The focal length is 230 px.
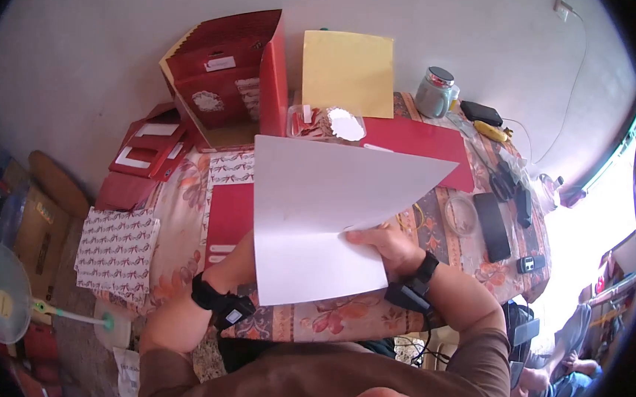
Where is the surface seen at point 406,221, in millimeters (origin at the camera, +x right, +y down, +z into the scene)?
(162, 43, 397)

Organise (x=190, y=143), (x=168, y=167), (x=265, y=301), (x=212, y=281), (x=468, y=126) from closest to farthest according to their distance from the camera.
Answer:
(x=265, y=301), (x=212, y=281), (x=168, y=167), (x=190, y=143), (x=468, y=126)

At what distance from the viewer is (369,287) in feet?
0.92

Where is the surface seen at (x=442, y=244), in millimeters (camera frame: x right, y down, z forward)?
(233, 87, 374)

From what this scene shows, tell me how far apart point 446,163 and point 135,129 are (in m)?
0.73

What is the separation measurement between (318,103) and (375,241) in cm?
34.8

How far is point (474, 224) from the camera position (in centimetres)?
38.8

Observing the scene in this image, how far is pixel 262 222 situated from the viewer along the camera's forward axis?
0.841 ft

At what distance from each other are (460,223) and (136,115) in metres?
0.93

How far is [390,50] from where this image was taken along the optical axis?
1.481 ft

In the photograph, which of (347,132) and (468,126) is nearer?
(347,132)

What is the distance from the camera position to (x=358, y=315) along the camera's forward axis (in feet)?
1.07

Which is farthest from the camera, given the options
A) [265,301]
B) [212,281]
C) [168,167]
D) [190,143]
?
[190,143]

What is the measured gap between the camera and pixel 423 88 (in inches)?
19.32

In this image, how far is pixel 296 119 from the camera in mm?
482

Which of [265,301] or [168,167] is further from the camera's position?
[168,167]

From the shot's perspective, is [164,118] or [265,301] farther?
[164,118]

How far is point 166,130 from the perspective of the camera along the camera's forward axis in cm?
46.6

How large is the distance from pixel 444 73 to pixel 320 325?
609mm

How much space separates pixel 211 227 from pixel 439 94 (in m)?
0.59

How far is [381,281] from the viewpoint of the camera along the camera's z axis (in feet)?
0.96

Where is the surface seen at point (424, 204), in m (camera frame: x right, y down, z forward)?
(0.210, 0.013, 0.414)

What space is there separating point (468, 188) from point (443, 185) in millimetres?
65
